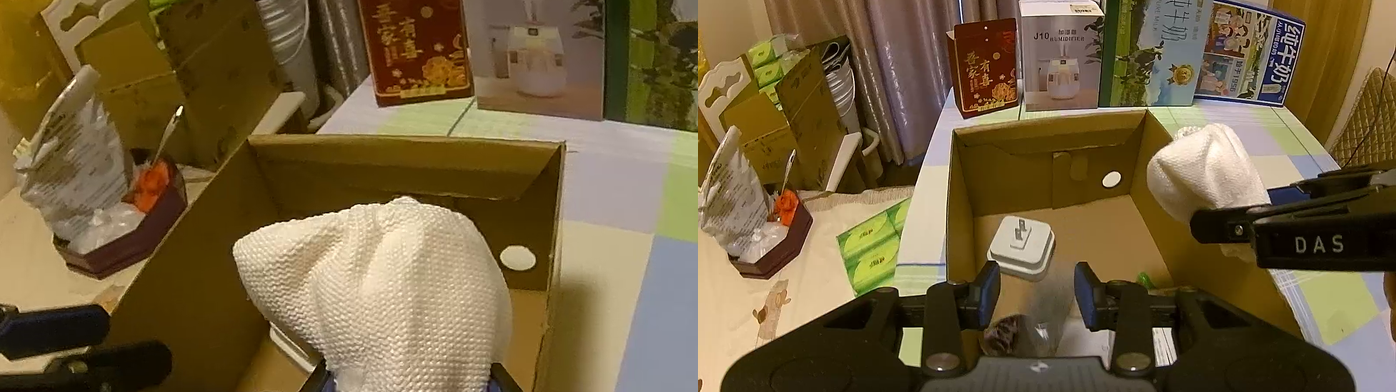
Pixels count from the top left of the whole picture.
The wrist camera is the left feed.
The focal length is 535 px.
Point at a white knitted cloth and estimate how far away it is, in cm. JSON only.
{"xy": [391, 324], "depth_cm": 11.8}
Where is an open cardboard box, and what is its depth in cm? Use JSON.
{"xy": [269, 174], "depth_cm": 36.7}
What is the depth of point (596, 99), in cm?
49.6
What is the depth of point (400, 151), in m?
0.32
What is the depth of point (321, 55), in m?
1.64
